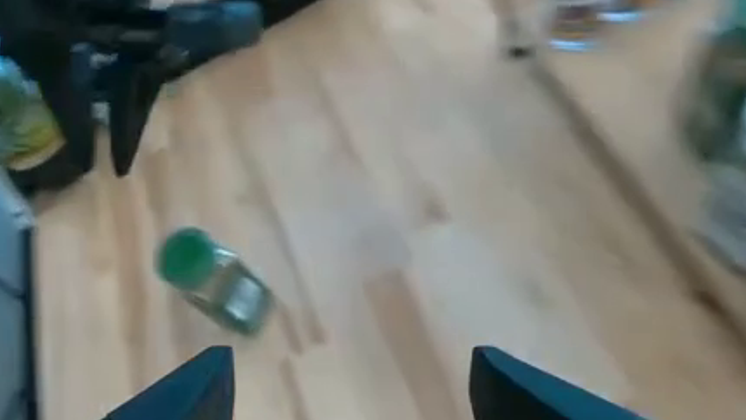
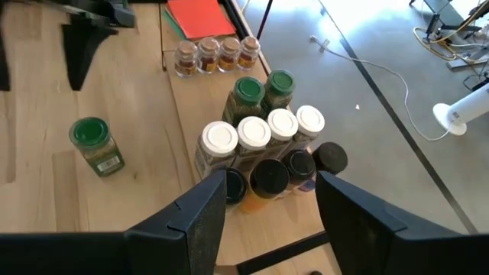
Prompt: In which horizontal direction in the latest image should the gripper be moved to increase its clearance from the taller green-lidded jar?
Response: Right.

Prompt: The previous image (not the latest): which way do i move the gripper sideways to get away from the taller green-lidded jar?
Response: Right.

